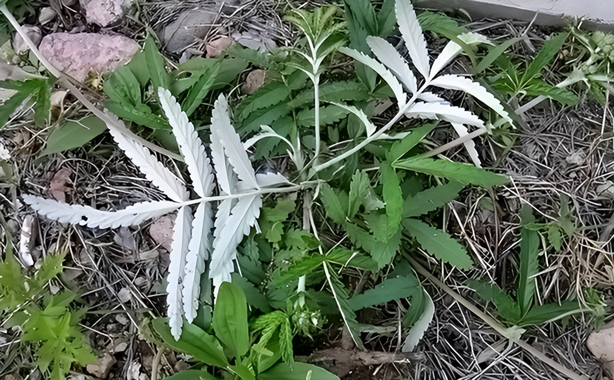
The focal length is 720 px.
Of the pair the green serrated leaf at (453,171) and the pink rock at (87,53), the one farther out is the pink rock.
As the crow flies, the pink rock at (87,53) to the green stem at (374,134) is 113 millimeters.
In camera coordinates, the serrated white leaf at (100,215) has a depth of 240 millimeters.
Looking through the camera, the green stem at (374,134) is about 244 millimeters away.
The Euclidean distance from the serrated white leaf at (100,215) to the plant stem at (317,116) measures 80 millimeters.
